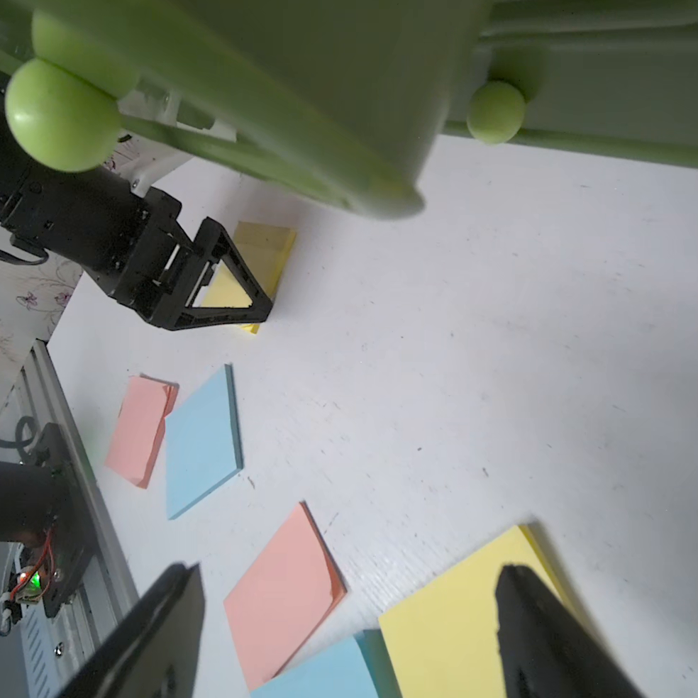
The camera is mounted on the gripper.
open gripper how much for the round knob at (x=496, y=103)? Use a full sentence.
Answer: Side to side, the width of the round knob at (x=496, y=103) is about 23 mm.
